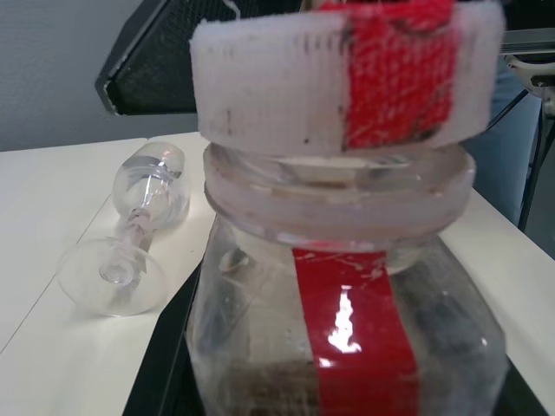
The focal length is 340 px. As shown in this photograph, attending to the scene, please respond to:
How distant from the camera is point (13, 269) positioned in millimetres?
300

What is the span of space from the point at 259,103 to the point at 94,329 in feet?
0.769

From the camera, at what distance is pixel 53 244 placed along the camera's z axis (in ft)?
1.059

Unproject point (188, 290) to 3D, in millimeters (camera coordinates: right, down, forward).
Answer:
(-19, 16, 72)

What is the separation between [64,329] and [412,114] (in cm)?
27.3

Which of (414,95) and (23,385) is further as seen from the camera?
(23,385)

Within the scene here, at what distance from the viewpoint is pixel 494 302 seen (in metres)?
0.230

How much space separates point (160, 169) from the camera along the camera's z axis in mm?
354

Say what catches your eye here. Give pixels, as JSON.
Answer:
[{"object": "wine glass", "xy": [130, 252]}]

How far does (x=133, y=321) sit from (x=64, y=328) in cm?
5.1

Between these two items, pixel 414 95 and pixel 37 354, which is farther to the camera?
pixel 37 354

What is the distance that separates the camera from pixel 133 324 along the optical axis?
239 millimetres

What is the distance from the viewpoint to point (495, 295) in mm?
234

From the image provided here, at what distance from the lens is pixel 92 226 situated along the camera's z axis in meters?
0.338

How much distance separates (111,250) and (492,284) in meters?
0.271

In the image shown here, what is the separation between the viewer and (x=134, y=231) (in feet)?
0.981

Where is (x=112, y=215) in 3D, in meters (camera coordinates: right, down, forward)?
(-0.169, 0.003, 0.349)
